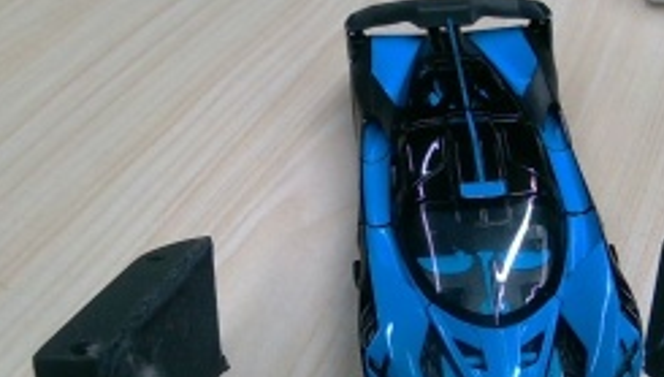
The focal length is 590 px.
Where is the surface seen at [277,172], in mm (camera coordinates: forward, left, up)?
(205, 18, 5)

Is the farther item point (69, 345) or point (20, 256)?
point (20, 256)

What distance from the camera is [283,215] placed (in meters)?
0.19

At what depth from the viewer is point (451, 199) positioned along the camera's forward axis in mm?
153

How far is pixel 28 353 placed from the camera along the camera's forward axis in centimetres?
17.0

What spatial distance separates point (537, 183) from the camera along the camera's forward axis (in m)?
0.15

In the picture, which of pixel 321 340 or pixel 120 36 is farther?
pixel 120 36

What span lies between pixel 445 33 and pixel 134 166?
4.57 inches

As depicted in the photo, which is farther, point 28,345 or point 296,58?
point 296,58

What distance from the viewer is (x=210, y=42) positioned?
257mm

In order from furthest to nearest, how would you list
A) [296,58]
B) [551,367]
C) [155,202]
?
[296,58] → [155,202] → [551,367]

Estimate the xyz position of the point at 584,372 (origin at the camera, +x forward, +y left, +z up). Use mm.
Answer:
(127, -58, -42)

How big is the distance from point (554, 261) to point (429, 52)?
0.08 m

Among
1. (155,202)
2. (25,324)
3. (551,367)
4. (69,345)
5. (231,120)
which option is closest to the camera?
(69,345)

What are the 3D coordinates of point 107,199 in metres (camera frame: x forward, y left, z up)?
(0.205, 0.075, -0.004)

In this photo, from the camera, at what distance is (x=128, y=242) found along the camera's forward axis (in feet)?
0.63

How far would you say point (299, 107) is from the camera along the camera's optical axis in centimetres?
22.5

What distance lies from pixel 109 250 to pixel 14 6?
160 millimetres

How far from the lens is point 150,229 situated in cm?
19.5

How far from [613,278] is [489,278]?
3.1 centimetres

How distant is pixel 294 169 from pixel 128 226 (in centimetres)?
5.7

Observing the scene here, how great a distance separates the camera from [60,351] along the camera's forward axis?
0.07 m

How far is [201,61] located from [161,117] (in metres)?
0.03
